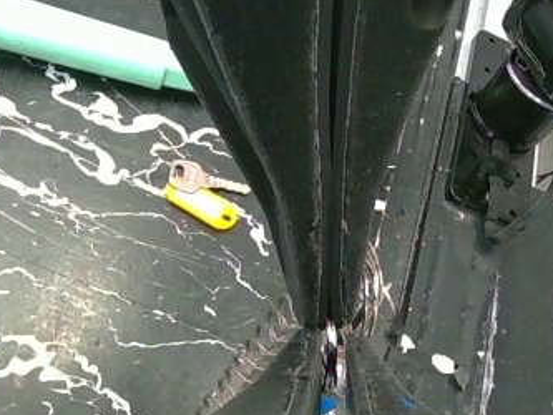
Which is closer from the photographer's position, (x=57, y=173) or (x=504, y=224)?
(x=57, y=173)

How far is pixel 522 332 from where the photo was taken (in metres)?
0.444

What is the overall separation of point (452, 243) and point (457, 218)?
0.076 ft

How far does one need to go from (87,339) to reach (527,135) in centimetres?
36.3

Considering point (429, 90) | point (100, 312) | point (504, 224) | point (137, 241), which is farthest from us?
point (429, 90)

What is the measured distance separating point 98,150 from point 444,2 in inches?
13.85

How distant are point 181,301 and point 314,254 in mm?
269

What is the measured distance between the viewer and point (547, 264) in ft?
1.586

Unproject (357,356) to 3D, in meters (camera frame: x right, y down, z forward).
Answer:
(0.016, 0.029, 0.124)

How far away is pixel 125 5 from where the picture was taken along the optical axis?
492 millimetres

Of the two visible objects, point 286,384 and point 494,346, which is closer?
point 286,384

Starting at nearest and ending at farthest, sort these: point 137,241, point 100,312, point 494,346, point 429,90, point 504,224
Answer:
point 100,312
point 137,241
point 494,346
point 504,224
point 429,90

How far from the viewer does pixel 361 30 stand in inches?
3.90

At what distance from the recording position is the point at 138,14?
1.611 ft

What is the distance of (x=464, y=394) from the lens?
40.8cm

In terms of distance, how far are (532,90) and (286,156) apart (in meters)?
0.415

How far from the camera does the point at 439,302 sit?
0.442 meters

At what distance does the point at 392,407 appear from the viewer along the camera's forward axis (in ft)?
0.305

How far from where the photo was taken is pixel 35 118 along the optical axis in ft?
1.388

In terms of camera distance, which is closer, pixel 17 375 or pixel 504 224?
pixel 17 375

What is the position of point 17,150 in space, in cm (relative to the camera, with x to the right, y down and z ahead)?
(-15.4, -3.3, 40.8)

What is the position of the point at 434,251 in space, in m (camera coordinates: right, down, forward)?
(0.114, 0.032, 0.462)

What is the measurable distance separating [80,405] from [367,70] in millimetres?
293
